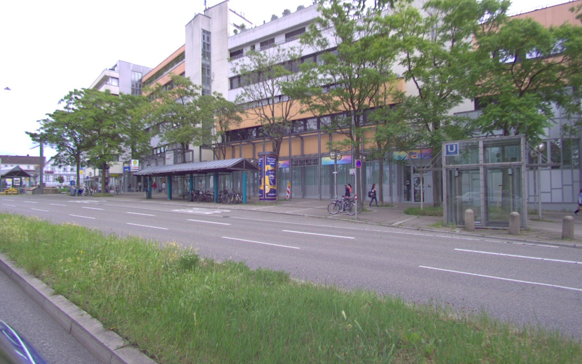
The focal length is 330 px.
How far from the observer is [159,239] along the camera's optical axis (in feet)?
31.9

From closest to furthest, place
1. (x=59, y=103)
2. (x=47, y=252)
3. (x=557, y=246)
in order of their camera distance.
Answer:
(x=47, y=252) < (x=557, y=246) < (x=59, y=103)

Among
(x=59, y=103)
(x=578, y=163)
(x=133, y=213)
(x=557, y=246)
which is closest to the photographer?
(x=557, y=246)

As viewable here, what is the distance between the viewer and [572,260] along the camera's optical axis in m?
7.99

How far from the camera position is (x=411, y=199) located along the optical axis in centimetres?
3147

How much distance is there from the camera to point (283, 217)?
1943 centimetres

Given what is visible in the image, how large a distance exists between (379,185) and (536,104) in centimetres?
1244

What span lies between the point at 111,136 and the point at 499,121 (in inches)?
1516

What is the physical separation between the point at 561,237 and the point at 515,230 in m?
1.25

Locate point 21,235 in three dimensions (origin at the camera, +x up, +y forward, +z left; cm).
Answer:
(-115, 721, 597)

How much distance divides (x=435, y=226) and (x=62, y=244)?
12885 mm

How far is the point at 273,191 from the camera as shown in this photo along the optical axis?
26.6 meters

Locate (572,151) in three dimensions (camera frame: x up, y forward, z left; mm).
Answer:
(1992, 22415, -18852)

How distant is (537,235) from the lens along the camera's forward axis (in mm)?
11440

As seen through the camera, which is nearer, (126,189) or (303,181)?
(303,181)

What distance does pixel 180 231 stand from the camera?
39.3ft

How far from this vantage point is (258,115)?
31.3 m

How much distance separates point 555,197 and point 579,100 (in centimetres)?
731

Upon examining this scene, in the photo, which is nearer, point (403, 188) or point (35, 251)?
point (35, 251)

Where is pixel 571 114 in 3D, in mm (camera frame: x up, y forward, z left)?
(3955, 20386, -17047)

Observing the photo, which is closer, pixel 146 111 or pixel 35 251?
pixel 35 251

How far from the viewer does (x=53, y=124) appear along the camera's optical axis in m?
40.6

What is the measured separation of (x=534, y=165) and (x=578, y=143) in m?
16.5
